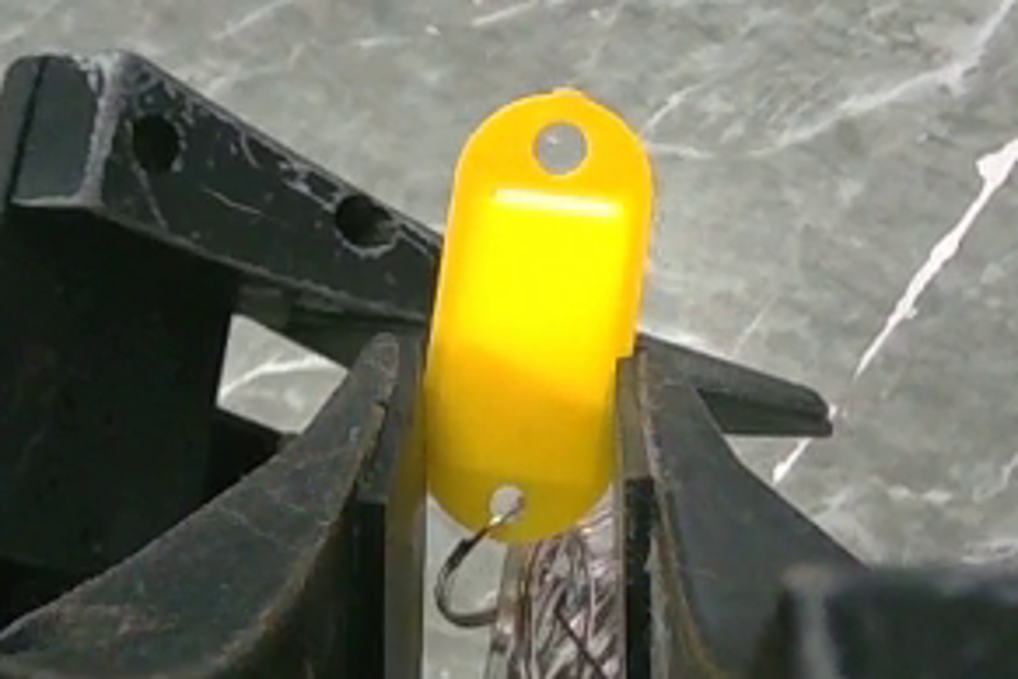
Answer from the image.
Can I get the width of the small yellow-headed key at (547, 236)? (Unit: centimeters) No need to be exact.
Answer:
2
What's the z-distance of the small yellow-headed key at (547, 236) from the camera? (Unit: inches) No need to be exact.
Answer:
6
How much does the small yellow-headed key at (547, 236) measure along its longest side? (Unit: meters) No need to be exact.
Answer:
0.05
